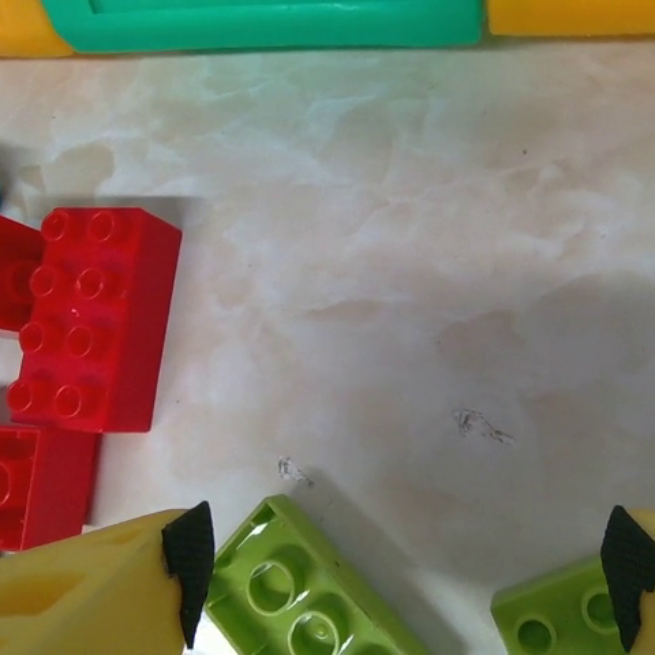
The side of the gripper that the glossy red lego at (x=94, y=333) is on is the left.
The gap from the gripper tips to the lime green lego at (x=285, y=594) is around 2.3 in.
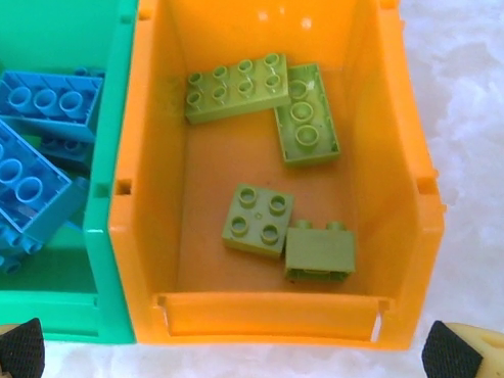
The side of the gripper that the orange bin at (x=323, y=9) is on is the right.
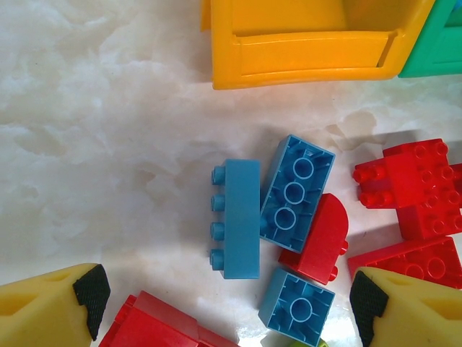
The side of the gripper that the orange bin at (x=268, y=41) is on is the right.
